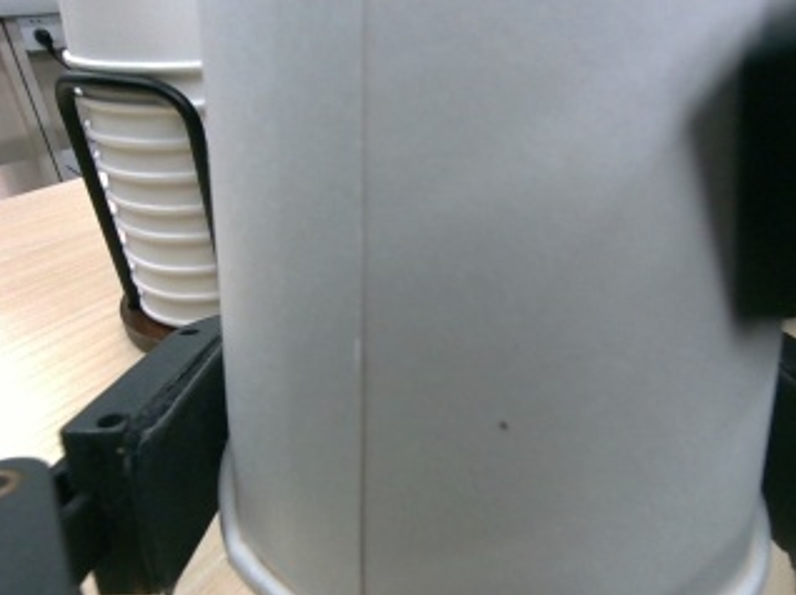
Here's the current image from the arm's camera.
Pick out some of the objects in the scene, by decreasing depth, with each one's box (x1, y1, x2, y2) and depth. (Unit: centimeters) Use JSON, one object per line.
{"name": "black wire cup holder", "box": [55, 72, 215, 350], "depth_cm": 25.9}
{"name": "stack of white cups", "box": [60, 0, 218, 328], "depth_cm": 21.4}

